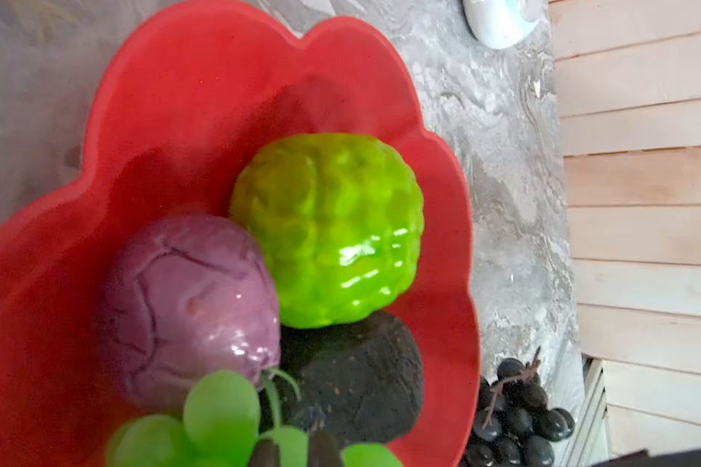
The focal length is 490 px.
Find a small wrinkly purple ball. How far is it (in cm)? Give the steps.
Position in the image: (189, 303)
Edge pixels: (99, 341), (272, 280)
Apparent span = sqrt((272 - 99)^2 + (341 - 280)^2) = 183 px
Physical span: about 5.0 cm
Distance from the camera = focal length * physical span / apparent span = 490 * 5.0 / 183 = 13.4 cm
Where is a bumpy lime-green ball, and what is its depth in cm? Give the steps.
Position in the image: (325, 200)
Edge pixels: (294, 137), (377, 309)
Apparent span = sqrt((377 - 294)^2 + (309 - 137)^2) = 191 px
Physical span: about 6.5 cm
Distance from the camera = focal length * physical span / apparent span = 490 * 6.5 / 191 = 16.7 cm
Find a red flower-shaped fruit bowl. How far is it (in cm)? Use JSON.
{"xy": [5, 412], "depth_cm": 11.5}
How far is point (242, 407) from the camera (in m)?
0.114
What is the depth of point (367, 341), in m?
0.194
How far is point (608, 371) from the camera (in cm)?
69.9
